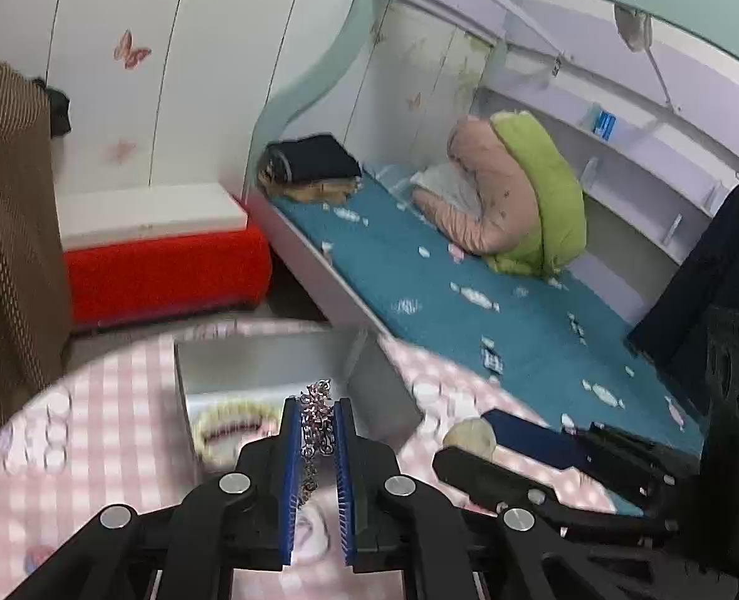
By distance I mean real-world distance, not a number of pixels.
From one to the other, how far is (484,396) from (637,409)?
968 mm

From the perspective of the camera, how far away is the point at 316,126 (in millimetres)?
1446

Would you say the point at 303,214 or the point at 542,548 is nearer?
the point at 542,548

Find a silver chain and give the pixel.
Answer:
(317,418)

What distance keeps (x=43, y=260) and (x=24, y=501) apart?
2.372 feet

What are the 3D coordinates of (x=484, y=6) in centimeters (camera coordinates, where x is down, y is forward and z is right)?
(-141.1, 142.2, 60.8)

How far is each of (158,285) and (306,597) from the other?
3.618 feet

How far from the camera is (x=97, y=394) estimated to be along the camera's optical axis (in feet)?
0.763

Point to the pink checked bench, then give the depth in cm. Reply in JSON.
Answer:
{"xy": [99, 458], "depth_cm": 19.7}

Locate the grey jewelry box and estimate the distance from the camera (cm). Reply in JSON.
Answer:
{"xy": [256, 361], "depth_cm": 26.5}

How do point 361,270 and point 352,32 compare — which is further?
point 352,32

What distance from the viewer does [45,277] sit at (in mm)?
624

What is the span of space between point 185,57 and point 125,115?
10.89 inches

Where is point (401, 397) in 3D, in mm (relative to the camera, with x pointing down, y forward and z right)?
(65, 257, 22)

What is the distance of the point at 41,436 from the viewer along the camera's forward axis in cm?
18.5

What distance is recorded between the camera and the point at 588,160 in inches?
57.25

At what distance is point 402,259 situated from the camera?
118.1cm

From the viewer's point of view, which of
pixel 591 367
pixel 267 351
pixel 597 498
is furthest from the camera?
pixel 591 367

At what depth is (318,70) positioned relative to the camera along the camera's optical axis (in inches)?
50.22

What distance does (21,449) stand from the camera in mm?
170
